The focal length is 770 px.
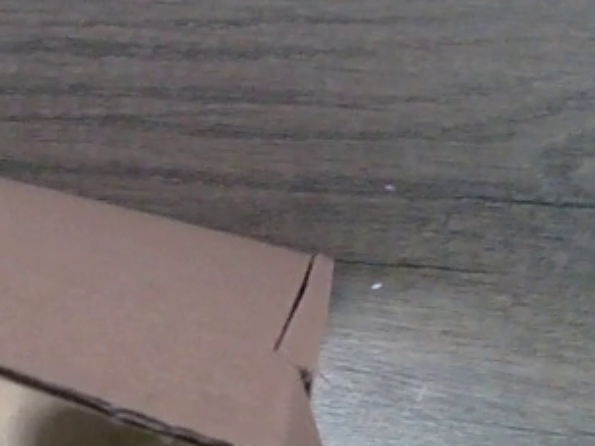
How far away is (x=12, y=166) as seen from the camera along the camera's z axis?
0.763 feet

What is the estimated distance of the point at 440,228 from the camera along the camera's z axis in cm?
22.4

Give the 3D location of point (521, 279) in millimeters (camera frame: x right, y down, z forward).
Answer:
(60, 16, 222)

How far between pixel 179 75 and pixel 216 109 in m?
0.016

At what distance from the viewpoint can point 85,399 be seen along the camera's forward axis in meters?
0.091

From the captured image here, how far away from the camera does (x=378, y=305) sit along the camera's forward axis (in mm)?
224

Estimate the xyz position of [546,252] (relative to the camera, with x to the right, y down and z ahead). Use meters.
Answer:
(0.067, 0.008, 0.222)

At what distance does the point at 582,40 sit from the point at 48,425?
18.8 centimetres

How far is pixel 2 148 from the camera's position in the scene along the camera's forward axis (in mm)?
233

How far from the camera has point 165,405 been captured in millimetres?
94

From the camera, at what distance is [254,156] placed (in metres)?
0.228

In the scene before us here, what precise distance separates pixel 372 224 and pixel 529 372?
0.058 meters

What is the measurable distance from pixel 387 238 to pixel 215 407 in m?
0.133

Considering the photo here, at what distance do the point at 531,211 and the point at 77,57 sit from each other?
14.1 centimetres

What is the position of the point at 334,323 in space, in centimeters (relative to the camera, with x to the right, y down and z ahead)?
(1.0, 2.9, 22.4)

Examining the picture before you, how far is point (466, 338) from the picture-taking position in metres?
0.222

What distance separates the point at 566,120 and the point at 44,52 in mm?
155

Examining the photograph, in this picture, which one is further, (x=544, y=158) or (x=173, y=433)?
(x=544, y=158)

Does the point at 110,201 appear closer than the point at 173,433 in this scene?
No

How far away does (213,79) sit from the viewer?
0.231 metres

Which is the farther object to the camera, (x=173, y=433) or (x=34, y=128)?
(x=34, y=128)
